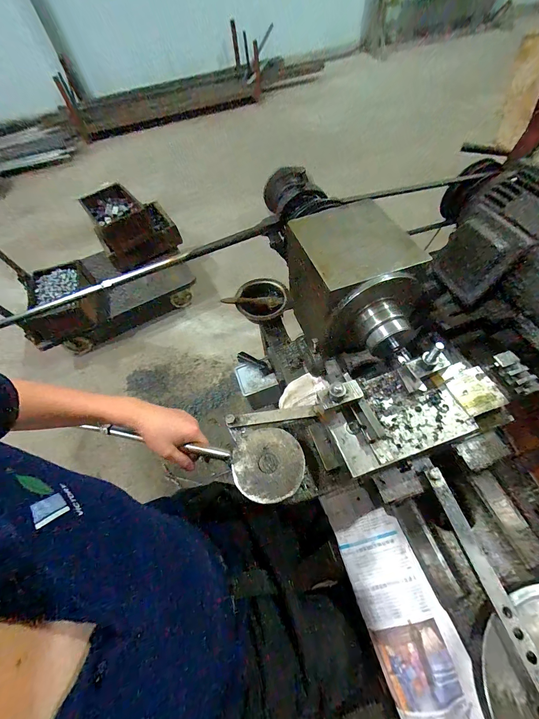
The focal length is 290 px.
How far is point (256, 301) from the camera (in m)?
0.703
